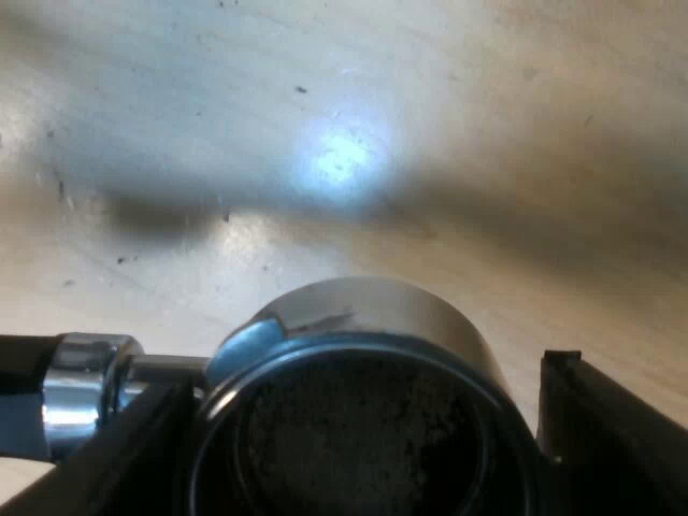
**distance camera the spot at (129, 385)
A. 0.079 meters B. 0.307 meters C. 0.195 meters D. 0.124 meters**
D

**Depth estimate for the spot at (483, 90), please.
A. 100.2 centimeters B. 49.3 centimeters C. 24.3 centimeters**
C

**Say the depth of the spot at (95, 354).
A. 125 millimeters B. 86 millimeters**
A

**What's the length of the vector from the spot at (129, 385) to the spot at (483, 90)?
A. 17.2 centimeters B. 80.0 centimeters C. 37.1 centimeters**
A

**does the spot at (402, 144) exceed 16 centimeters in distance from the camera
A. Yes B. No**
A

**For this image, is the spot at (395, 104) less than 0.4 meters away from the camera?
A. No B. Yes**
B

